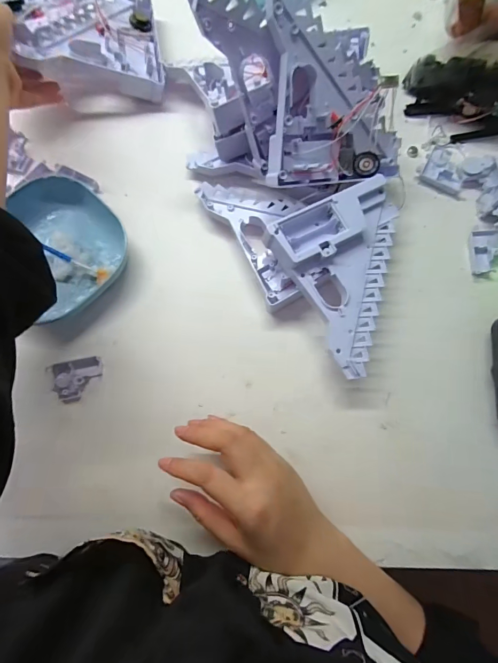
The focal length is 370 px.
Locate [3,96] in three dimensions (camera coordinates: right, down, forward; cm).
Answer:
(-20.3, -19.4, 30.9)

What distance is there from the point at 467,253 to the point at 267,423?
0.897 feet

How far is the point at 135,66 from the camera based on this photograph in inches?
16.43

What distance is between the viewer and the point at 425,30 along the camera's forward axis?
47.0 cm

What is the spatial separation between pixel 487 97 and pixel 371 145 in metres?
0.152

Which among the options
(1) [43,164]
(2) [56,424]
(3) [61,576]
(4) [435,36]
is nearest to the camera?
(3) [61,576]

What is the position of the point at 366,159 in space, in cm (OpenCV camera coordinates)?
(11.6, -17.0, 36.9)

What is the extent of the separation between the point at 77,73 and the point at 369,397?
491 millimetres

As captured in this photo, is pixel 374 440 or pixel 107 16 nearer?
pixel 374 440

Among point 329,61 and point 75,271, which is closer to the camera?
point 329,61

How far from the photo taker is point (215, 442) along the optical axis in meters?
0.283

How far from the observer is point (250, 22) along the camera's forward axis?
0.302 meters

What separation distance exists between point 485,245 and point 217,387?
1.028 feet

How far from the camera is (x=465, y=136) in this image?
0.427m

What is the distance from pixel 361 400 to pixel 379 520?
0.348ft

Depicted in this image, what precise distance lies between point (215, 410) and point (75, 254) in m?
0.214

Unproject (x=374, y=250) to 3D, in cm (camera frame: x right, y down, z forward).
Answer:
(12.2, -7.9, 36.4)

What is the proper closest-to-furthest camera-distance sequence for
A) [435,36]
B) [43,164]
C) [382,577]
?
1. [382,577]
2. [43,164]
3. [435,36]

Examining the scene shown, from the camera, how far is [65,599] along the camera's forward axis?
0.607 feet

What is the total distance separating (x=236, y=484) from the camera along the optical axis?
0.270 meters

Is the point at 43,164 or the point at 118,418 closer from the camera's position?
the point at 118,418

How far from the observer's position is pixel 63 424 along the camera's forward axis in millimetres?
353

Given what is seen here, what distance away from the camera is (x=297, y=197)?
0.397 metres
